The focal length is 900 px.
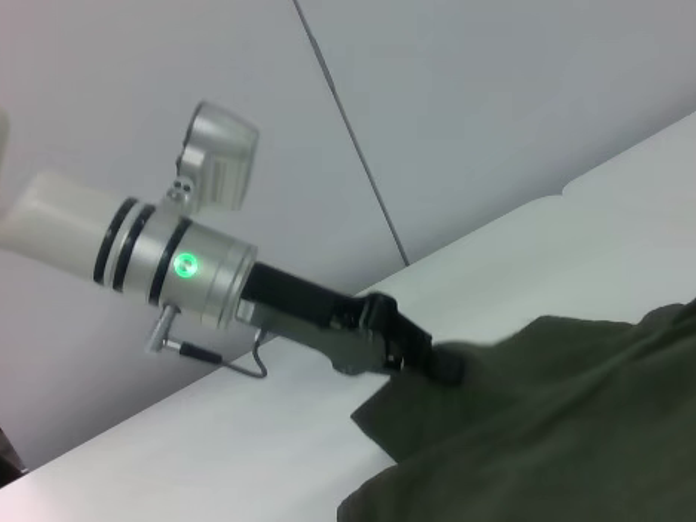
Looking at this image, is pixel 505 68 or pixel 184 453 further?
pixel 505 68

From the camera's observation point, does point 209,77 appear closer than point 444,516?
No

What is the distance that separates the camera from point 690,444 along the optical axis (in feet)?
1.462

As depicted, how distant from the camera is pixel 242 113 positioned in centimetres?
81.4

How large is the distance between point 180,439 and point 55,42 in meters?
0.343

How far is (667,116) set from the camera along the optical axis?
943 millimetres

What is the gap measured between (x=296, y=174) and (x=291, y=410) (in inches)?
9.65

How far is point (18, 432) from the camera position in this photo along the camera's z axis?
858 mm

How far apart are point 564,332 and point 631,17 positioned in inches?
17.00

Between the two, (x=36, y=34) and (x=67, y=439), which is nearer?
(x=36, y=34)

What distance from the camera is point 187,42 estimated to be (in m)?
0.783

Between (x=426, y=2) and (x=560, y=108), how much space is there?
0.180 meters

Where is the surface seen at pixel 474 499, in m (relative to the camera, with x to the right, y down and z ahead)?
(0.068, 0.128, 0.483)

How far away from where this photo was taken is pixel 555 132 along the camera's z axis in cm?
91.1

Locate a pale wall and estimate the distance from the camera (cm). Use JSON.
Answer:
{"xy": [488, 51], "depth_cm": 86.5}

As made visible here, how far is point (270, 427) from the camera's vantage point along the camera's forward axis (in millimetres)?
689

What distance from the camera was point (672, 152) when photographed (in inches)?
33.30

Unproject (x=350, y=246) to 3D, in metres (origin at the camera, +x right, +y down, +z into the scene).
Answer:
(0.003, -0.014, 0.881)
